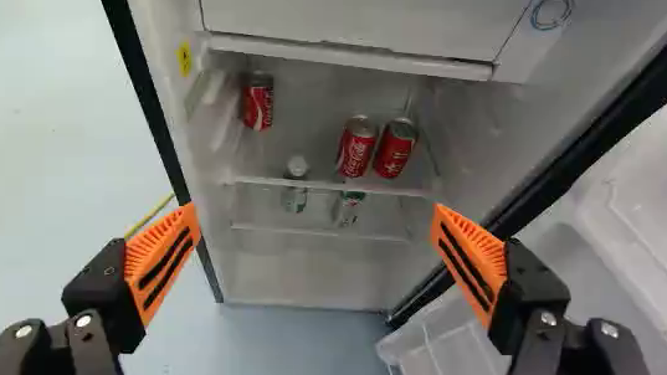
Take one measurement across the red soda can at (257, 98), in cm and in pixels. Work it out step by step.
Real span ≈ 11.1 cm
Endpoints: (255, 129), (259, 71)
Span in the image = √((259 - 255)² + (129 - 71)²) = 58 px
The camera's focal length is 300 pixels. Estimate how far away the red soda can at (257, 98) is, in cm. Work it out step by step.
Distance = focal length · real span / span in the image = 300 · 11.1 / 58 = 57.4 cm
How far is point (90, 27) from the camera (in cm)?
158.5
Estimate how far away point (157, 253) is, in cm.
13.5
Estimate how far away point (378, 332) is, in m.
0.72
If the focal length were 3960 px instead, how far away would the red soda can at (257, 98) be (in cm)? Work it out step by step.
Distance = focal length · real span / span in the image = 3960 · 11.1 / 58 = 757.9 cm
